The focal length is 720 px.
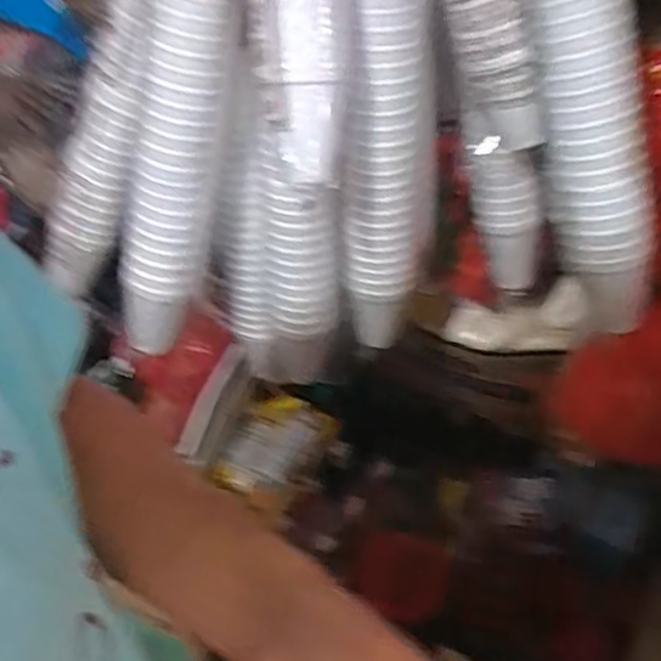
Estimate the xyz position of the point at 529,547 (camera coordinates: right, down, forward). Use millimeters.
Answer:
(279, 305, 1001)

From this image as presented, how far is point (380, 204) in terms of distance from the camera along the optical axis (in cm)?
75.1

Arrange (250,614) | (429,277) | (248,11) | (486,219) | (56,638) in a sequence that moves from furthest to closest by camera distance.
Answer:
1. (429,277)
2. (486,219)
3. (248,11)
4. (250,614)
5. (56,638)

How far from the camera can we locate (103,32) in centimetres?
71.8

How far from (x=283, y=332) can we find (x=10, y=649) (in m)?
0.633

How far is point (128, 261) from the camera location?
2.456ft

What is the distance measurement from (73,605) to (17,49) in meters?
0.792

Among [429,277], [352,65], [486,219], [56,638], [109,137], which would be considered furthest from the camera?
[429,277]

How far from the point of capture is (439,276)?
3.229 ft

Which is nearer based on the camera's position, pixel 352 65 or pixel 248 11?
pixel 248 11

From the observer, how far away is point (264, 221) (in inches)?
31.15

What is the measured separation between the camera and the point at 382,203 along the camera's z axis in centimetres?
75.0

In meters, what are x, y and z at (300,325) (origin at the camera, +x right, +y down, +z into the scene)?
(-0.035, -0.006, 0.831)

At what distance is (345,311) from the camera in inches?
34.25

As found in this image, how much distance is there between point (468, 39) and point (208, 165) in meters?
0.274

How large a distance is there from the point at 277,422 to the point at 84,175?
0.699m

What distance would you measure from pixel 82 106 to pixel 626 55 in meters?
0.534

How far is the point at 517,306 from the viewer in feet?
3.403

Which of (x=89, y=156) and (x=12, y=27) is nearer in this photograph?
(x=89, y=156)

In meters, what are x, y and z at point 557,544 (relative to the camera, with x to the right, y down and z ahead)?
(0.312, 0.296, 0.981)

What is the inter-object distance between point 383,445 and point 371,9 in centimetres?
90.9

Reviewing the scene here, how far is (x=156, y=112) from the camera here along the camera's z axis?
676mm

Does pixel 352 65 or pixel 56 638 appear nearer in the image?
pixel 56 638
